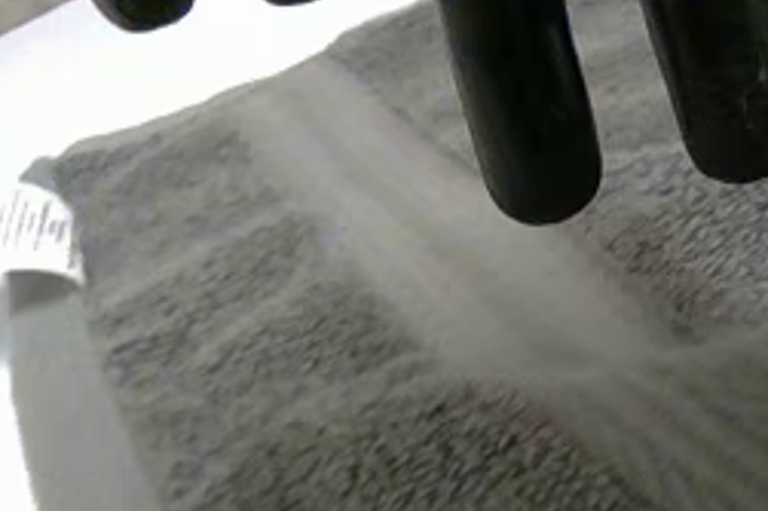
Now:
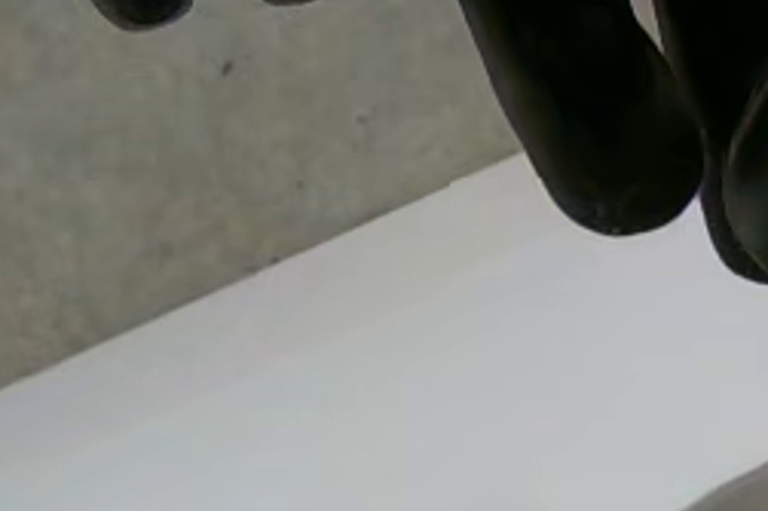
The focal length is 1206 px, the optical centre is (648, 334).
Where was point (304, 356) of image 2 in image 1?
[96, 79]
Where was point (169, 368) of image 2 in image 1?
out of view
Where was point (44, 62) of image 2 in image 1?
out of view
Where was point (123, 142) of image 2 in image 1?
out of view
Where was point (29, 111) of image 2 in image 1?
out of view
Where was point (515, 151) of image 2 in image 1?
out of view
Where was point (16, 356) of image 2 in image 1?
out of view
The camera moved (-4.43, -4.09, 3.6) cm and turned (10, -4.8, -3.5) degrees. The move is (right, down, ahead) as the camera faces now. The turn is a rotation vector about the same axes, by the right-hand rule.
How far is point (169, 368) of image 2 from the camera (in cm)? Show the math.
In image 1: out of view, so can't triangulate
Depth by eye ≈ 55.5 cm
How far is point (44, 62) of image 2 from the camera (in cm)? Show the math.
In image 1: out of view, so can't triangulate
Depth by eye ≈ 56.9 cm
